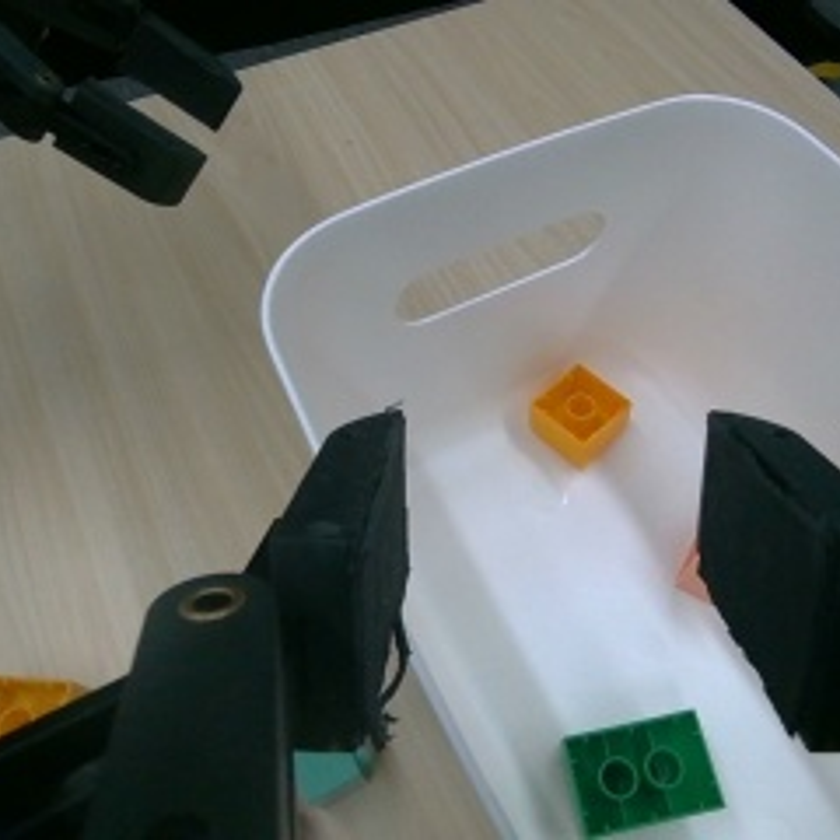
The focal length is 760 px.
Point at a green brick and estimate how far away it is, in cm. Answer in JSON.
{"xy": [642, 764], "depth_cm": 25.6}
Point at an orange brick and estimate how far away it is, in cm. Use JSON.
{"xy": [579, 411], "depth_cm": 33.4}
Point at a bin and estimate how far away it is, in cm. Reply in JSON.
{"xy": [834, 229], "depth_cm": 24.1}
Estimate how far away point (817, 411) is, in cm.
28.3
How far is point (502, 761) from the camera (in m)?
0.276
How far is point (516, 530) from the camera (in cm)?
32.0
